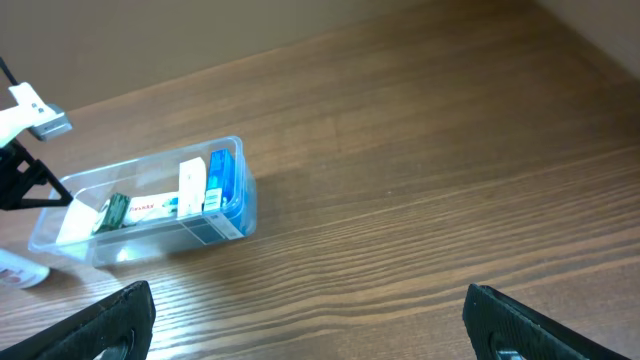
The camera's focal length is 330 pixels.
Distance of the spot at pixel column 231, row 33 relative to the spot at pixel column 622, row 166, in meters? 0.756 meters
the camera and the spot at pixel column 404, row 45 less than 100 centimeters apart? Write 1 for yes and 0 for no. 1
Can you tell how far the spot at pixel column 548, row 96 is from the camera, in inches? 20.9 inches
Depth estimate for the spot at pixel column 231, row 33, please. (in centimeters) 74.4 centimeters
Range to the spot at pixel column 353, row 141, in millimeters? 563 millimeters
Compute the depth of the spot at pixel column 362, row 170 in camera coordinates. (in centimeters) 52.5 centimeters
